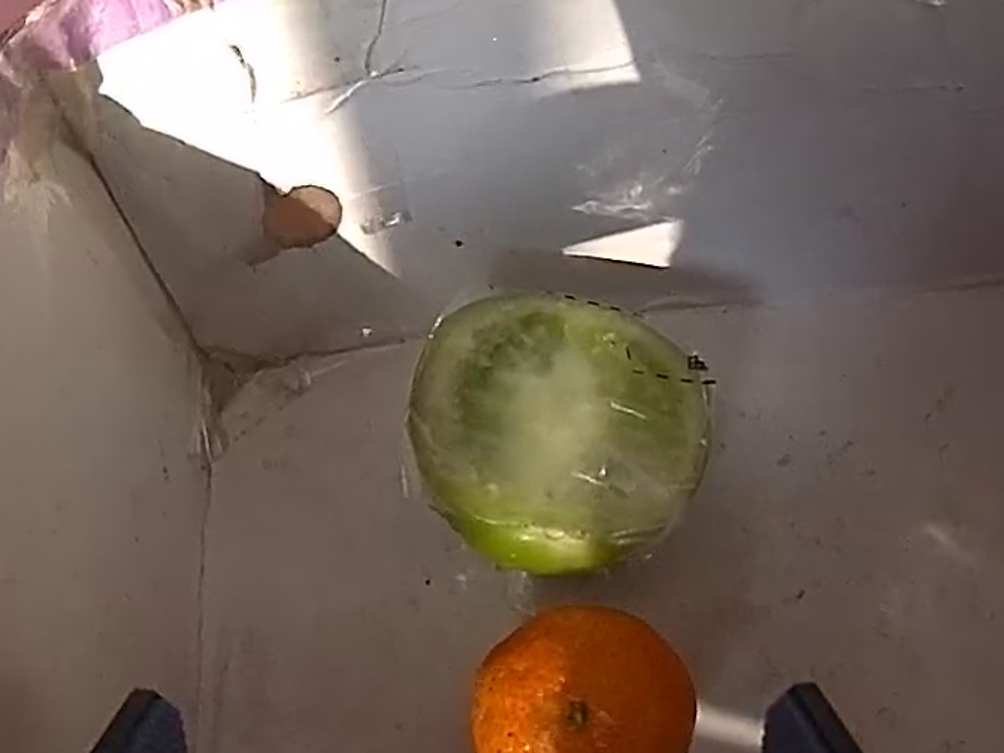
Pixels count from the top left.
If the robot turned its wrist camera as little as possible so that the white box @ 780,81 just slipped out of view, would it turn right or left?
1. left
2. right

1

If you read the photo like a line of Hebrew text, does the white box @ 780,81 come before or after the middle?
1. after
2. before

2

